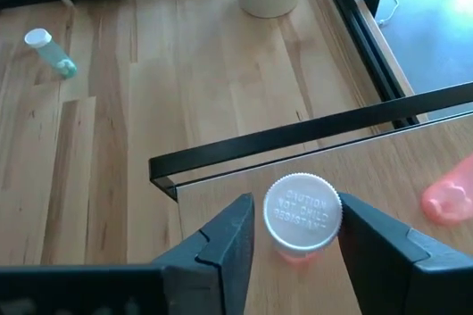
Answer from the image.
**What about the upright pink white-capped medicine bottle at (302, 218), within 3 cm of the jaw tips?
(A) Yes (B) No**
A

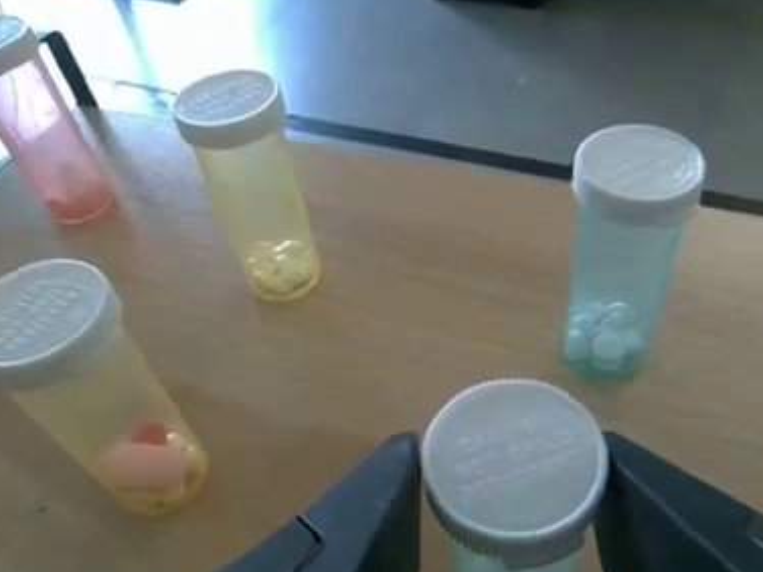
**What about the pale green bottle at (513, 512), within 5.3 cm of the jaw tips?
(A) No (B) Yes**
B

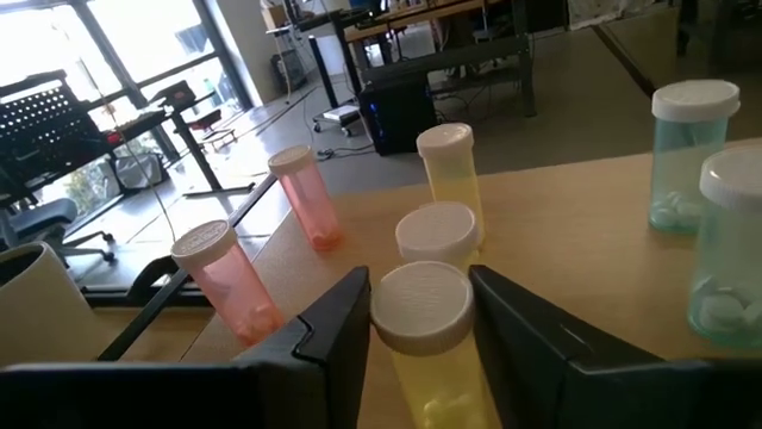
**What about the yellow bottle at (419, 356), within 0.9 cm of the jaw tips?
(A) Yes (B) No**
B

